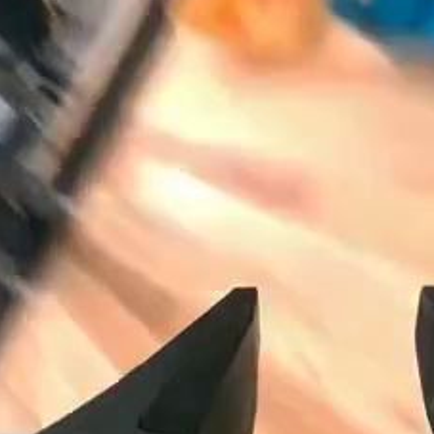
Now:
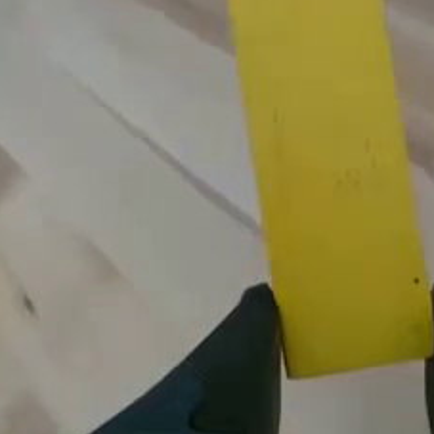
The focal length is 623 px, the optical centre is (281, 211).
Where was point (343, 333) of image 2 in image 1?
out of view
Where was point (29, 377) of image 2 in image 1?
out of view
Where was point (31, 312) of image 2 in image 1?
out of view
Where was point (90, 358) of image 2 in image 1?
out of view
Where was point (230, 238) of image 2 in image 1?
out of view
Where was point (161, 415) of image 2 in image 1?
on the gripper
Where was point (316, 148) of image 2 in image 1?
out of view
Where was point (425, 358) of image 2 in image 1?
on the gripper
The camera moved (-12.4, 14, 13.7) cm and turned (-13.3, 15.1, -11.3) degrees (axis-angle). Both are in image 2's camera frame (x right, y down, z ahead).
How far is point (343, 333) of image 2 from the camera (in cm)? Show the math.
Match in image 1: out of view, so can't triangulate
Depth ≈ 9.9 cm
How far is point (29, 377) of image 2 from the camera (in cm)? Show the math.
Match in image 1: out of view, so can't triangulate
Depth ≈ 22.2 cm
